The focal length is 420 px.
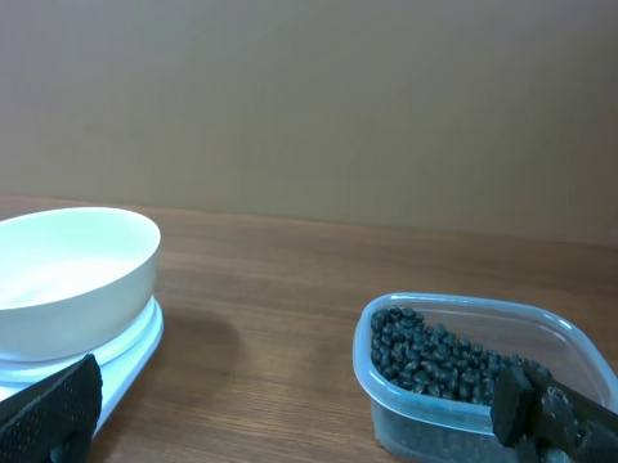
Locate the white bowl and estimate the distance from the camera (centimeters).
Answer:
(40, 275), 38.1 centimeters

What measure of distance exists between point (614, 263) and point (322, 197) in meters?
0.401

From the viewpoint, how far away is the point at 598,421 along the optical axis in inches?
2.66

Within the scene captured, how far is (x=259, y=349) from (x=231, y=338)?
0.031m

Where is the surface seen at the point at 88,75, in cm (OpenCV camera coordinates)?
(-32.5, -23.1, 60.6)

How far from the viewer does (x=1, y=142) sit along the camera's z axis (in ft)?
2.223

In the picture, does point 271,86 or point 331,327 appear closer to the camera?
point 331,327

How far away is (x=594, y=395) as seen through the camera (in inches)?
10.39

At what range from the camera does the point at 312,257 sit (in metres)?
0.536

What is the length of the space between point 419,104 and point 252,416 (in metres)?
0.433

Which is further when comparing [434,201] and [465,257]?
[434,201]

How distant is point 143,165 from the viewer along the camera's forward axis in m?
0.654

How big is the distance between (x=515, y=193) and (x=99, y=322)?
536 millimetres

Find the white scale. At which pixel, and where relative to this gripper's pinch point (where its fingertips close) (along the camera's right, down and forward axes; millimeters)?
(138, 340), offset (-140, 55, 248)

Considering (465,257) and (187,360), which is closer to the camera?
(187,360)

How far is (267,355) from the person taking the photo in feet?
1.223

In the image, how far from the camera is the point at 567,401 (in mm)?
75

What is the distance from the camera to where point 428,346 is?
0.972 ft

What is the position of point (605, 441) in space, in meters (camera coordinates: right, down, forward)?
(0.046, 0.033, 0.065)

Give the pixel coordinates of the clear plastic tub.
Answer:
[367,337]
